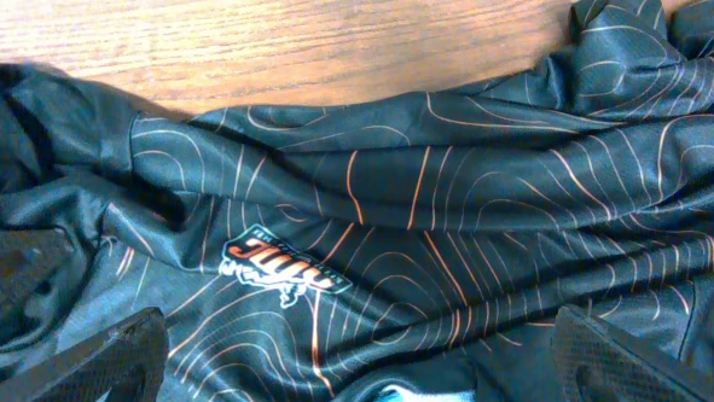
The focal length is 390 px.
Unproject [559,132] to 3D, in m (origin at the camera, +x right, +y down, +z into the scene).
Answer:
(0.129, -0.044, 0.247)

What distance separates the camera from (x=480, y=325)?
0.218m

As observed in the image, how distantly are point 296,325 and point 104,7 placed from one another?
265 mm

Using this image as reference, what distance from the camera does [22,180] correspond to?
242 millimetres

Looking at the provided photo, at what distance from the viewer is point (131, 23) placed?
27.6 centimetres

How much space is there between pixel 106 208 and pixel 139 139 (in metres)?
0.047

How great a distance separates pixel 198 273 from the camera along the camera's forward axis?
0.228 meters

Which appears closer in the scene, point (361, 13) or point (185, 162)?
point (185, 162)

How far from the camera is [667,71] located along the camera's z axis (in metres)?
0.228

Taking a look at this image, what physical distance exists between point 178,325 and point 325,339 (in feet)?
0.274

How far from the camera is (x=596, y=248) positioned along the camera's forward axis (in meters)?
0.228

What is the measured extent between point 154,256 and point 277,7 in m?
0.190

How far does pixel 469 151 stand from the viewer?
240mm

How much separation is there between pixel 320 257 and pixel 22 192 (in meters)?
0.189

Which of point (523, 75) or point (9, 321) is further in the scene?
point (523, 75)

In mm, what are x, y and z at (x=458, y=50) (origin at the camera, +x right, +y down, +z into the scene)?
(70, -105, 269)

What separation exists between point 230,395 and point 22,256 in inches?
5.20

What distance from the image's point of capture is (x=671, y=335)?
0.712ft

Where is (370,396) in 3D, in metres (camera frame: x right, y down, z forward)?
(0.007, 0.101, 0.204)

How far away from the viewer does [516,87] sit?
10.10 inches
